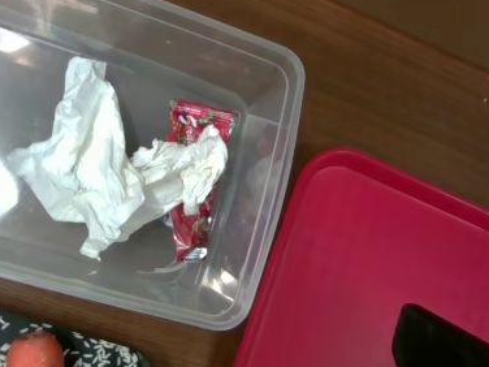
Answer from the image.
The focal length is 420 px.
Which is the closer one to the gripper tips, the red wrapper @ 194,116 or the white tissue @ 104,190?
the white tissue

